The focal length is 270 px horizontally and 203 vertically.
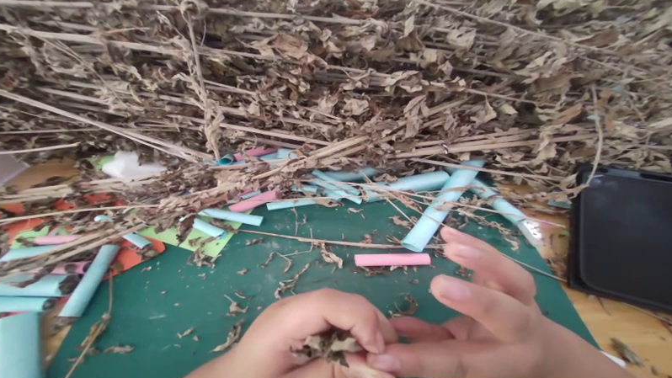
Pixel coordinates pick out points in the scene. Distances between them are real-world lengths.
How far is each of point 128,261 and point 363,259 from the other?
24.7 centimetres

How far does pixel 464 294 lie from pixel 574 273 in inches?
9.72

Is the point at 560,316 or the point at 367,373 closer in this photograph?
the point at 367,373

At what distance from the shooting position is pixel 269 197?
31.7cm

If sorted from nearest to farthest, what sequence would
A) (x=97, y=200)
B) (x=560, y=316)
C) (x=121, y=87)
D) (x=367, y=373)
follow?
(x=367, y=373), (x=560, y=316), (x=121, y=87), (x=97, y=200)

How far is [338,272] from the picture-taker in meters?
0.27

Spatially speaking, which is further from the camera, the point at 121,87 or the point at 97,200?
the point at 97,200

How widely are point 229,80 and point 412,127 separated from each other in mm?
223

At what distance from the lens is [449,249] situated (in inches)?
4.85

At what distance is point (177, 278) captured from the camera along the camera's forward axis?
26.1 cm

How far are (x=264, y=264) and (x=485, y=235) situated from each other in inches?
9.49

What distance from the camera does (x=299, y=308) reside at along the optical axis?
0.11 metres

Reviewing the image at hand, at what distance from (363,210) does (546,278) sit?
19.6 centimetres

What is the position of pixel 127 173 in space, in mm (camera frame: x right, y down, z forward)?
(-267, -26, 328)

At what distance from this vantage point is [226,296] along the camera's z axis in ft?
0.81

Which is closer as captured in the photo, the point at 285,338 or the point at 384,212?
the point at 285,338

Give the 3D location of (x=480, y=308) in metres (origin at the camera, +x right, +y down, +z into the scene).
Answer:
(0.052, 0.058, 0.100)

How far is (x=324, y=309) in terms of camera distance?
0.368 feet

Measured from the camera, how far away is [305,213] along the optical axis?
1.044 ft

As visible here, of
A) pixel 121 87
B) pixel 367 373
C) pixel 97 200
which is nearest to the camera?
pixel 367 373

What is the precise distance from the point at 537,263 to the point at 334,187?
0.758 feet

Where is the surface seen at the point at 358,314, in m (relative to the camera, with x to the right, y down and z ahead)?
(0.009, 0.069, 0.111)

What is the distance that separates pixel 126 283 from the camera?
258mm
